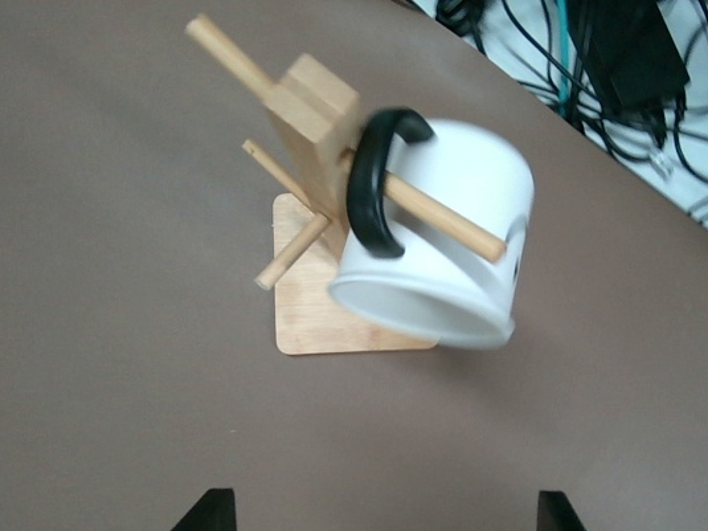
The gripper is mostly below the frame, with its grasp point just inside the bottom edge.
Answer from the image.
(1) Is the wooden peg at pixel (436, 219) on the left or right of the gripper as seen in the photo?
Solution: right
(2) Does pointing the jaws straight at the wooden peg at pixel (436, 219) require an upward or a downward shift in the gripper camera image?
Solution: up
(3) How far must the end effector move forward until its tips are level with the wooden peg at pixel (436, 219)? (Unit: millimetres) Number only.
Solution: 38
